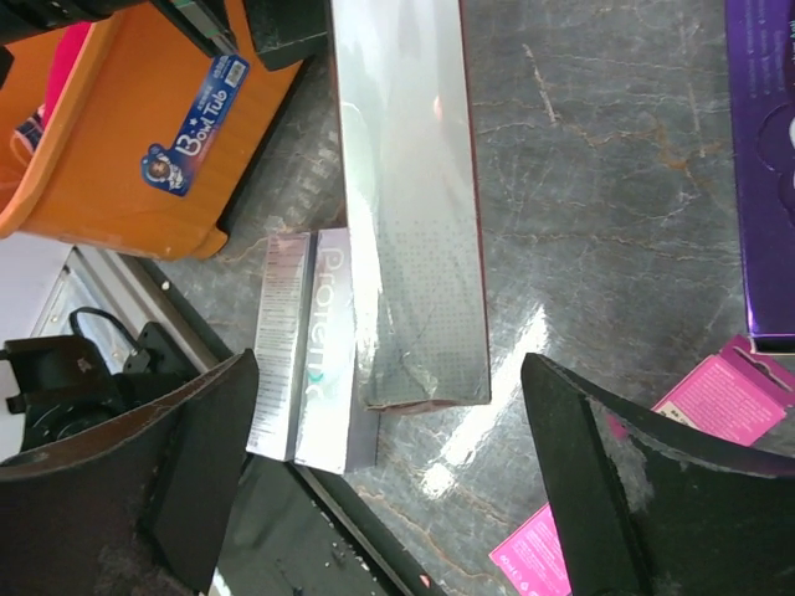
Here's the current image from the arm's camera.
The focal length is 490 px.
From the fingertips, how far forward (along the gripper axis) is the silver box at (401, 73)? 7.0 centimetres
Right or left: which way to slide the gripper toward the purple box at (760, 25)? Right
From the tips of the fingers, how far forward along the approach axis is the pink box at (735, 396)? 2.7 centimetres
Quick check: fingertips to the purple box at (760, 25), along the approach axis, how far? 15.8 centimetres
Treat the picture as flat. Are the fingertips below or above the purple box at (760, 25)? Below
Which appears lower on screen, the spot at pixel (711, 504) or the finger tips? The spot at pixel (711, 504)
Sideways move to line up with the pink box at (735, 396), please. Right: 15.8 centimetres
